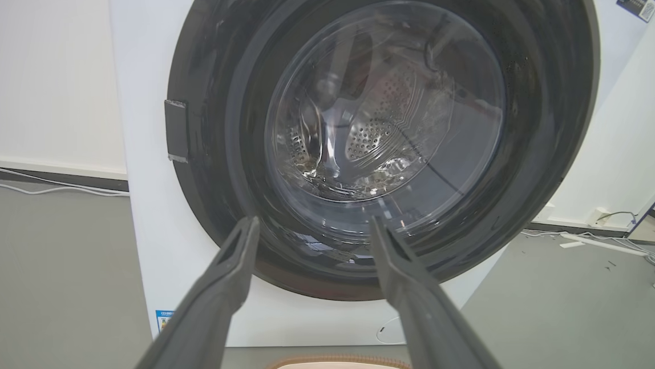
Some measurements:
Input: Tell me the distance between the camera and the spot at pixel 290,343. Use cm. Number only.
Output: 52.3
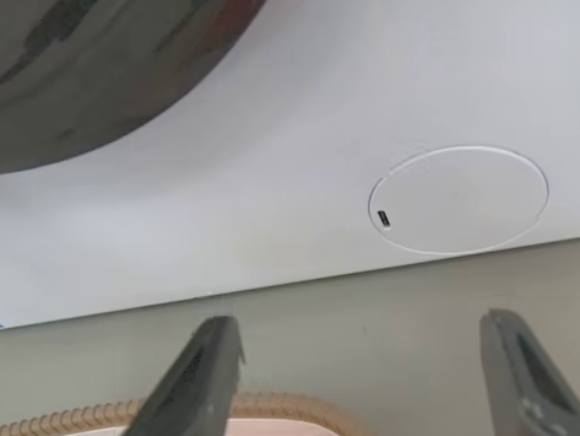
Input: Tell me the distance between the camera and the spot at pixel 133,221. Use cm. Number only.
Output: 35.7
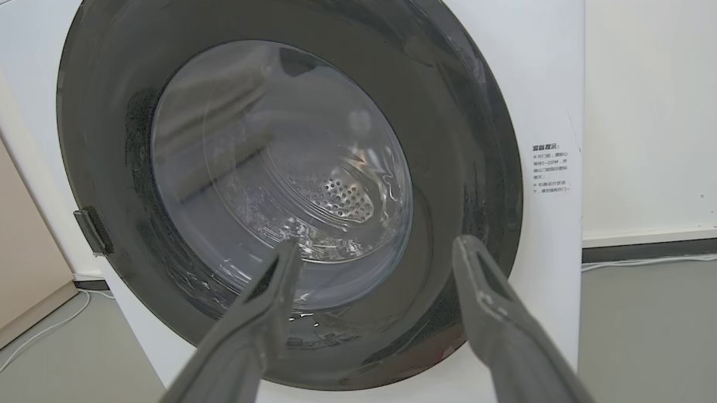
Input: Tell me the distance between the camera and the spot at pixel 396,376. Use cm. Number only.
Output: 39.4
